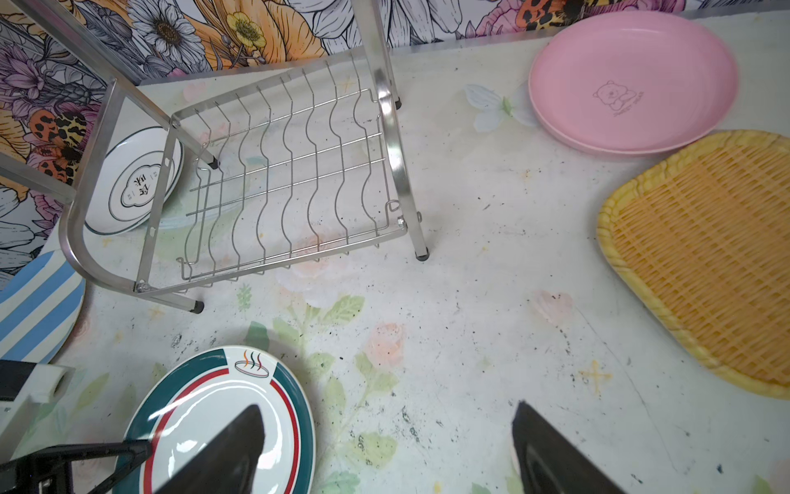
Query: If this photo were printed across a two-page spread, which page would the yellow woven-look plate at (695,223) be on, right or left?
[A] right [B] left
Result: A
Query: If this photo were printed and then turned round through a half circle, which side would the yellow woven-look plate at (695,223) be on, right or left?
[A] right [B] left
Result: B
